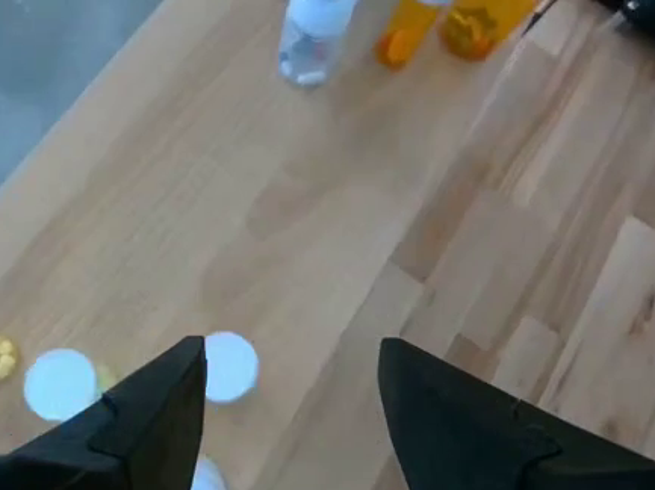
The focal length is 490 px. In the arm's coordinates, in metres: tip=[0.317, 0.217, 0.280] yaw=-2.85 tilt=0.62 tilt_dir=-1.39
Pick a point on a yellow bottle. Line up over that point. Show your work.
Yellow bottle: pixel (481, 21)
Spot straight below the gripper: (257, 388)
Offset right in the image: about 0.131 m
Offset up in the image: about 0.207 m
Image right, in the arm's axes = (cos(yaw), sin(yaw)) = (cos(-2.85), sin(-2.85)) = (-0.958, -0.287)
Image up, in the arm's axes = (-sin(yaw), cos(yaw)) = (0.287, -0.958)
Move = offset right * image right + offset up * image up = 0.131 * (-0.958, -0.287) + 0.207 * (0.287, -0.958) = (-0.066, -0.236) m
New position = tip + move = (0.317, 0.217) + (-0.066, -0.236) = (0.251, -0.019) m
Distance to move = sqrt((-0.066)^2 + (-0.236)^2) = 0.245 m
Lined up before moving (within 0.02 m)? 0.245 >= 0.02, so no
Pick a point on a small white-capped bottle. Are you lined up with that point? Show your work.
Small white-capped bottle: pixel (312, 50)
Spot straight below the gripper: (257, 388)
Offset right in the image: about 0.029 m
Offset up in the image: about 0.181 m
Image right, in the arm's axes = (cos(yaw), sin(yaw)) = (cos(-2.85), sin(-2.85)) = (-0.958, -0.287)
Image up, in the arm's axes = (-sin(yaw), cos(yaw)) = (0.287, -0.958)
Move = offset right * image right + offset up * image up = 0.029 * (-0.958, -0.287) + 0.181 * (0.287, -0.958) = (0.024, -0.182) m
New position = tip + move = (0.317, 0.217) + (0.024, -0.182) = (0.341, 0.035) m
Distance to move = sqrt(0.024^2 + (-0.182)^2) = 0.184 m
Lined up (within 0.02 m)? 0.184 >= 0.02, so no
